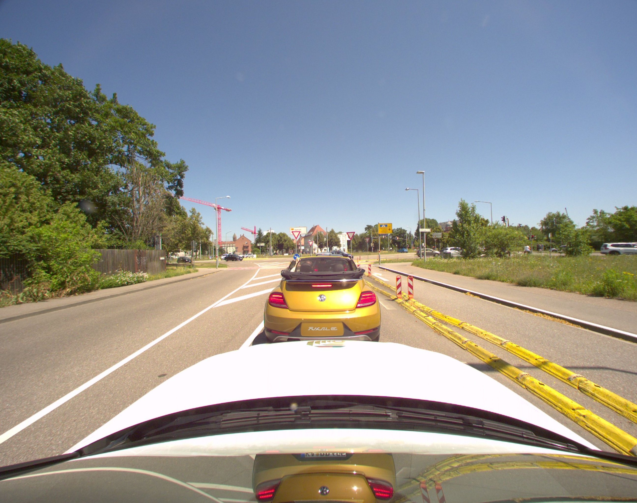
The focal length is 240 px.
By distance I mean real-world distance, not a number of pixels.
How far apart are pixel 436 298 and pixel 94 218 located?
68.8 ft

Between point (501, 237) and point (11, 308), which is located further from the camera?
point (501, 237)

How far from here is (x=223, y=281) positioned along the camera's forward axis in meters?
14.4

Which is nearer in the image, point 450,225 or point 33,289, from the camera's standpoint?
point 33,289

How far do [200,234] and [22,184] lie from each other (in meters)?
25.4

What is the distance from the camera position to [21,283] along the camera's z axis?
354 inches

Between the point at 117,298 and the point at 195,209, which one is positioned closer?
the point at 117,298

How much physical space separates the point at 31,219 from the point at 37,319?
299 inches

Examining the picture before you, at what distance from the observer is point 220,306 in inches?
277

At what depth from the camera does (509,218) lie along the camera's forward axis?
31.6 meters

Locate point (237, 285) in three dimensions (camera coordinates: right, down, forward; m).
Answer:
(-4.31, 1.75, 12.00)

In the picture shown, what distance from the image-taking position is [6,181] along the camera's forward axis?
10469 mm

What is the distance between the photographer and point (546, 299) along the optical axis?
636 cm

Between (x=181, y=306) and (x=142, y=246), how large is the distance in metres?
12.3

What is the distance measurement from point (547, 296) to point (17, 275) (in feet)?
58.3

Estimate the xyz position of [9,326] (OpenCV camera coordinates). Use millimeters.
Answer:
(-7870, 1884, 5992)

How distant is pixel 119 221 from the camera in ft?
58.2

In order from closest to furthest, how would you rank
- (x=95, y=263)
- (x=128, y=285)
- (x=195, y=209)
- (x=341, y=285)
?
(x=341, y=285), (x=95, y=263), (x=128, y=285), (x=195, y=209)

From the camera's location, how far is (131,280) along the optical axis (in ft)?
43.4

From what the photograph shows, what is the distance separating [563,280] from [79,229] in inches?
761

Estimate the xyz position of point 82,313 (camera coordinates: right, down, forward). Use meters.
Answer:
(-7.12, 1.85, 7.05)

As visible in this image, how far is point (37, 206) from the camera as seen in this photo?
1166 cm

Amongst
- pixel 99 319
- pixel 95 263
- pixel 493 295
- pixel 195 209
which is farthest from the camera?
pixel 195 209
